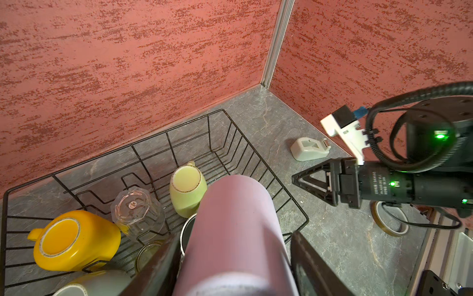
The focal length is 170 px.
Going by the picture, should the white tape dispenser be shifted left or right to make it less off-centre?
Left.
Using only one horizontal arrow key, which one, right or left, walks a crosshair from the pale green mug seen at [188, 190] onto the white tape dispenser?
Right.
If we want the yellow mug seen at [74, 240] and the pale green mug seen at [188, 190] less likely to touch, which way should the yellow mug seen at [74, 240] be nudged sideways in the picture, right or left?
Left.
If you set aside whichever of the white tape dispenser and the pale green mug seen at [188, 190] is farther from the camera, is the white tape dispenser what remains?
No.
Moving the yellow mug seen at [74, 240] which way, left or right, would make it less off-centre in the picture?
Right.
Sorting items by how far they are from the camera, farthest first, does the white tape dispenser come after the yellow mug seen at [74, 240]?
No.
